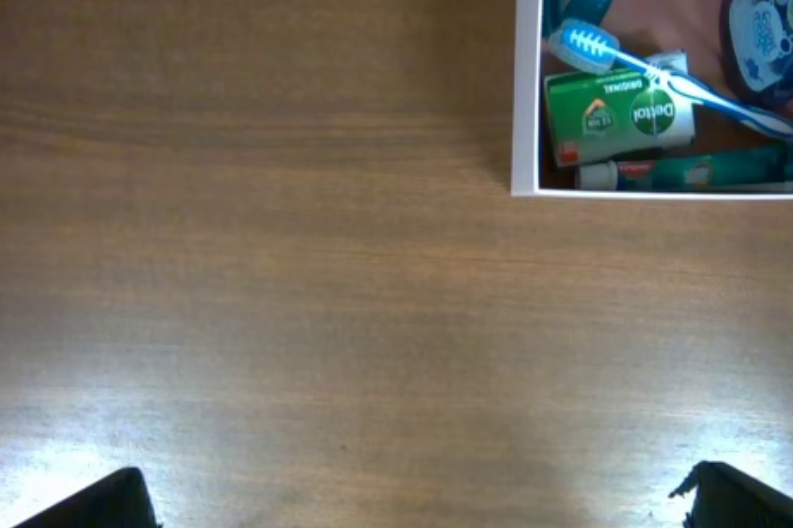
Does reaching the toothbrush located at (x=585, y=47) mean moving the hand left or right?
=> Right
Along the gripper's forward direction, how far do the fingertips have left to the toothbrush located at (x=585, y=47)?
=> 27 cm
